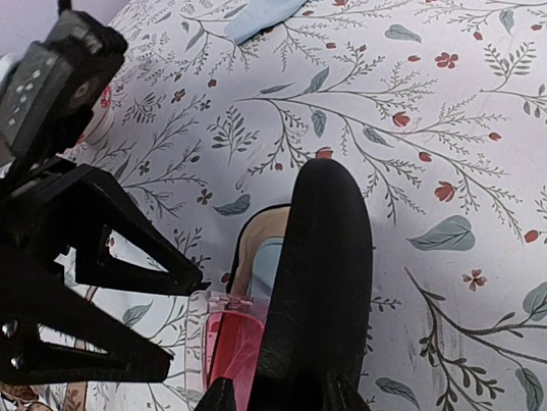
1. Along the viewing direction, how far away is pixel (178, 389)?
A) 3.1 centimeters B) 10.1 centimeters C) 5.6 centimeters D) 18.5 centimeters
D
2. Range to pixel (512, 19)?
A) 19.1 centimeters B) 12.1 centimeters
A
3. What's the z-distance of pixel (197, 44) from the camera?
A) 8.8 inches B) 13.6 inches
B
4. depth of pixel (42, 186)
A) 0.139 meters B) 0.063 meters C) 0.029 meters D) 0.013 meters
A
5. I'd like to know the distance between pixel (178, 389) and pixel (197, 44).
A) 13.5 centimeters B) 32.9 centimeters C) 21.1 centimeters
B
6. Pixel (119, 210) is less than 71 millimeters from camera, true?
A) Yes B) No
B
